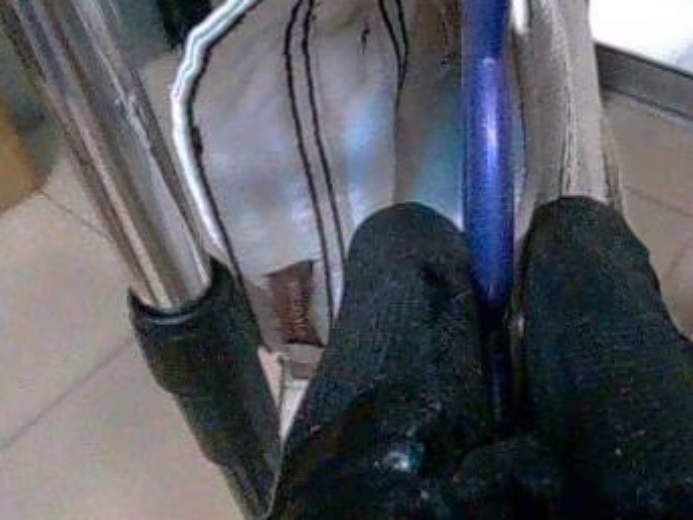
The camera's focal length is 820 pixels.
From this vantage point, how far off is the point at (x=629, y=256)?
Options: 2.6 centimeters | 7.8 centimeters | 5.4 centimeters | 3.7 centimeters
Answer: 7.8 centimeters
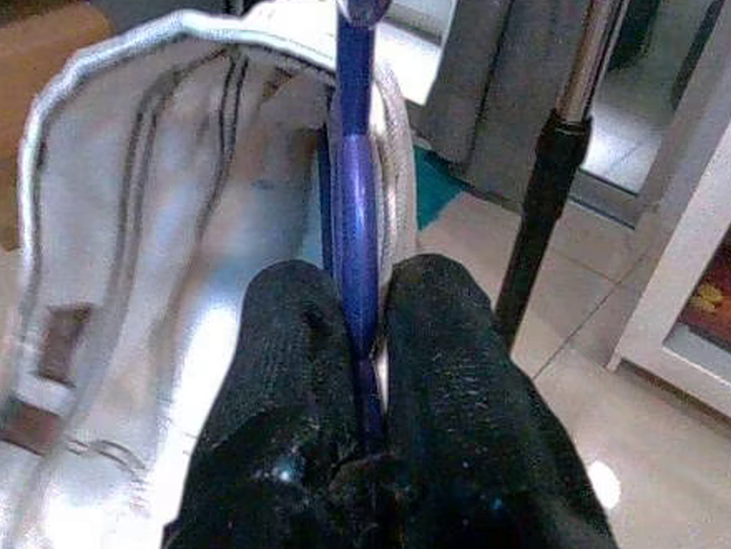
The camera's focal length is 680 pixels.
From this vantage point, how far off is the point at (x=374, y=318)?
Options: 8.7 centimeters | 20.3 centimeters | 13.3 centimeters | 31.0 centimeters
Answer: 8.7 centimeters
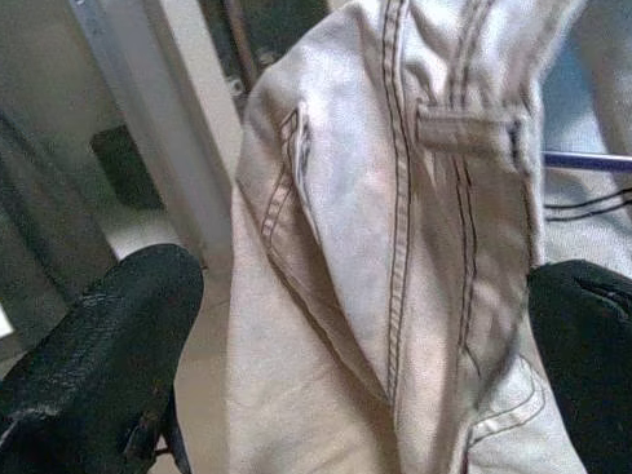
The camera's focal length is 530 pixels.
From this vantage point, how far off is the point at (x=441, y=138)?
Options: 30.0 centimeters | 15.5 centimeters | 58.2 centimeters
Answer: 15.5 centimeters
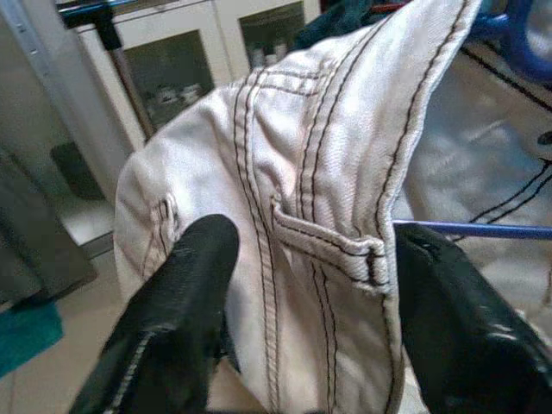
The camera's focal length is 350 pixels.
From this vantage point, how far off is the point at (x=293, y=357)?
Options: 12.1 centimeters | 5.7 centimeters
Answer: 12.1 centimeters
